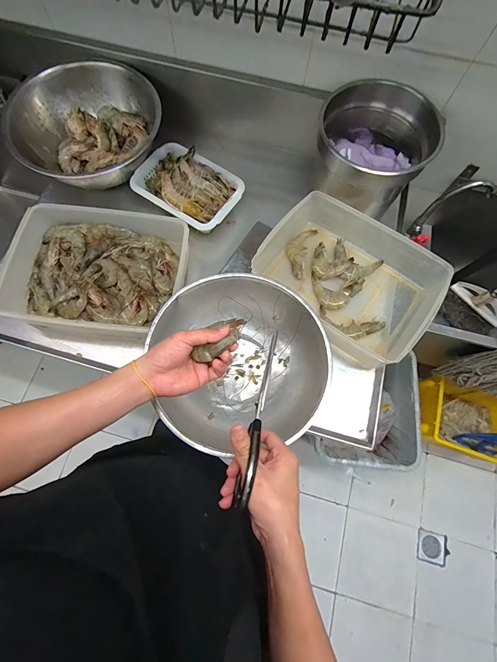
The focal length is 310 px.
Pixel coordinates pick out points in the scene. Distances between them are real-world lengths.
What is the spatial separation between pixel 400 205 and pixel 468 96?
0.879ft

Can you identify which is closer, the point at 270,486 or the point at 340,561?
the point at 270,486

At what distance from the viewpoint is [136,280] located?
0.68 metres

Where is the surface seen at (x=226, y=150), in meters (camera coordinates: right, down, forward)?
(-0.060, -0.478, 0.815)

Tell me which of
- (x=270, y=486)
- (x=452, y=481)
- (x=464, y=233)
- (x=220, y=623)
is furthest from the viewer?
(x=452, y=481)

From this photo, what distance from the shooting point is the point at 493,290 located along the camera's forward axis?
3.499 ft

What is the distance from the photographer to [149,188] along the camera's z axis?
725 mm

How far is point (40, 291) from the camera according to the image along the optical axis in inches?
26.04

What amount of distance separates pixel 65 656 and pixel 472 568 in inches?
65.57

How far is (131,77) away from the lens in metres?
0.71

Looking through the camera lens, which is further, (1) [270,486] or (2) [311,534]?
(2) [311,534]

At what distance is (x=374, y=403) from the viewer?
631 mm

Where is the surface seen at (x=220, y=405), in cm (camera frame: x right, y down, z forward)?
(-5.5, 14.4, 61.2)

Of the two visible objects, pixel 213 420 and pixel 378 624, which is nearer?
pixel 213 420

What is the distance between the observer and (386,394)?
3.592 ft

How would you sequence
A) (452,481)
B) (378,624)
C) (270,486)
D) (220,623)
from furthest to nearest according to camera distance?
(452,481)
(378,624)
(270,486)
(220,623)

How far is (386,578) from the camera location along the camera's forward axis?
126.6 centimetres

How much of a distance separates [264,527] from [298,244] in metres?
0.57

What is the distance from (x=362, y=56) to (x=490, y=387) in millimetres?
977

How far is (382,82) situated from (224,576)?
2.632ft

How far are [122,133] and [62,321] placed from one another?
506mm

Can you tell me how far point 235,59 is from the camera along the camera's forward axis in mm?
686

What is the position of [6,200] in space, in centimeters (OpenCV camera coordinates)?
(-94.4, -51.2, 119.5)
